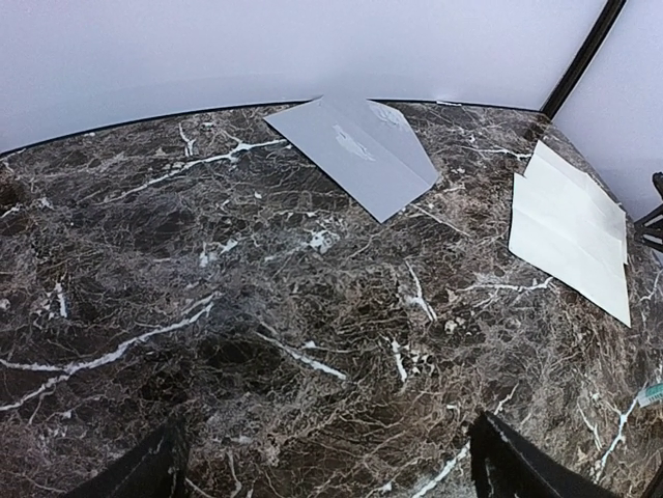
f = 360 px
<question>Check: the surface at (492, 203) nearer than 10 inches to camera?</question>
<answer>Nope.</answer>
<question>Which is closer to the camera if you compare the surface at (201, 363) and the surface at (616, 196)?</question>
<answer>The surface at (201, 363).</answer>
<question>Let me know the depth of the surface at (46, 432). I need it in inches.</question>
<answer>8.0 inches.</answer>
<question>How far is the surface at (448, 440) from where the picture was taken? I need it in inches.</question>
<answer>10.6 inches.</answer>
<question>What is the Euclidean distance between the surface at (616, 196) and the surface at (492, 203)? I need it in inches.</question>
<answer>20.1 inches.</answer>
